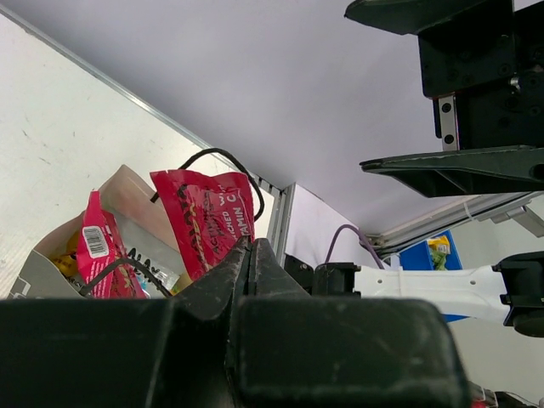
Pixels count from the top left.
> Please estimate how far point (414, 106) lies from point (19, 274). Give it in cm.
58.4 cm.
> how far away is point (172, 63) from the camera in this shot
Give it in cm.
56.9 cm.
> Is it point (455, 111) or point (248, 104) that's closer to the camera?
Point (455, 111).
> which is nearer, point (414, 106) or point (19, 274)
Point (19, 274).
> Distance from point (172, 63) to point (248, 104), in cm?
14.7 cm.
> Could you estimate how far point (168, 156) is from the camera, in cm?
57.9 cm.
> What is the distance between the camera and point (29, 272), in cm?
22.1 cm.
